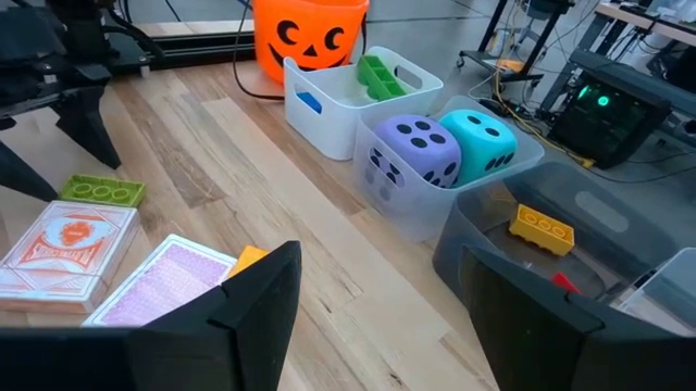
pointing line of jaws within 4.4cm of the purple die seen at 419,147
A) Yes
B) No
B
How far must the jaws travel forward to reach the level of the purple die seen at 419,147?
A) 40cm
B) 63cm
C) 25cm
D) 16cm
C
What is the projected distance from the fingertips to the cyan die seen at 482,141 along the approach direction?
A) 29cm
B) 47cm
A
